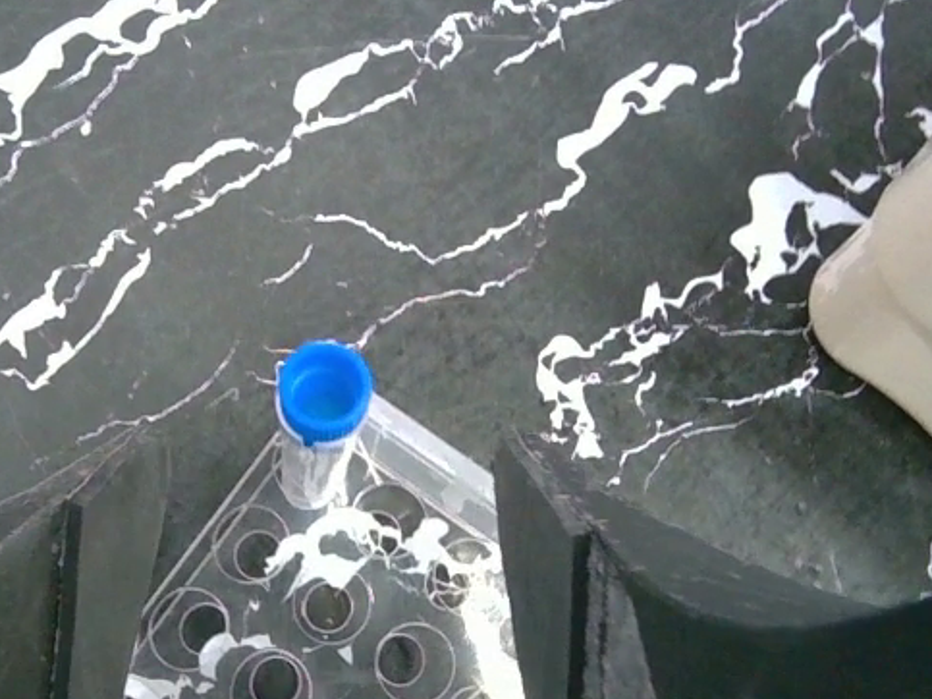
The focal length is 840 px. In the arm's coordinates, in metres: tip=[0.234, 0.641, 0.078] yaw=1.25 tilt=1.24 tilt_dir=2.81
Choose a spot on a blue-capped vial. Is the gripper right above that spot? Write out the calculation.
Blue-capped vial: at (325, 377)
Going straight down, the gripper lands at: (325, 445)
Error right in the picture ≈ 0.000 m
Error up in the picture ≈ 0.000 m
Picture right, in the arm's axes = (cos(yaw), sin(yaw)) = (cos(1.25), sin(1.25)) = (0.315, 0.949)
Picture up, in the arm's axes = (-sin(yaw), cos(yaw)) = (-0.949, 0.315)
Move = error right × picture right + error up × picture up = 0.000 × (0.315, 0.949) + 0.000 × (-0.949, 0.315) = (0.000, 0.000) m
New position = tip + move = (0.234, 0.641) + (0.000, 0.000) = (0.234, 0.641) m
Distance to move = √(0.000² + 0.000²) = 0.000 m
Lined up (within 0.02 m)? 0.000 < 0.02, so yes
